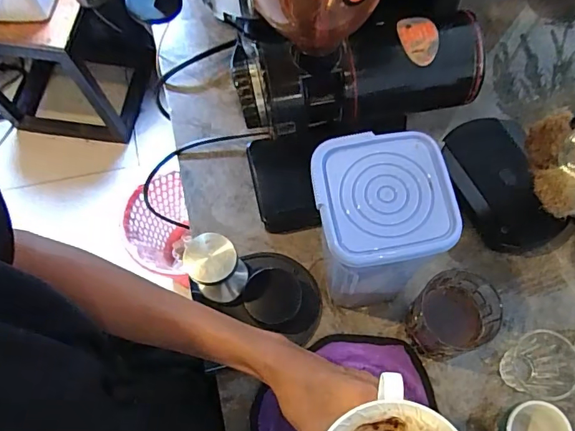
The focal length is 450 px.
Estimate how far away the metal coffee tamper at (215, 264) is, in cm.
47.7
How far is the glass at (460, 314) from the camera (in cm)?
48.4
